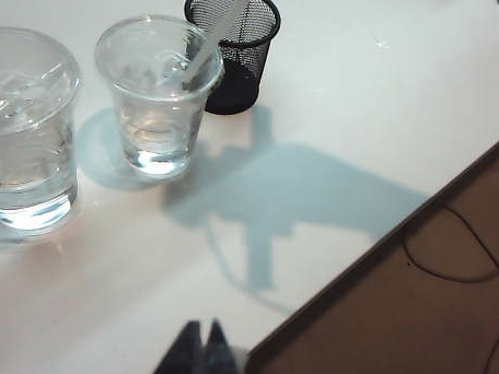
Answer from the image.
**Question:** How far does the camera sit from the shortest cup @ <144, 54>? Measure in centimeters. Return JSON.
**Answer:** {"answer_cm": 37.7}

**Question:** Give the horizontal offset in the image from the fingertips to the shortest cup @ <144, 54>. Measure in centimeters. Return JSON. Use signs: + is right.
**Answer:** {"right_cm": -7.5}

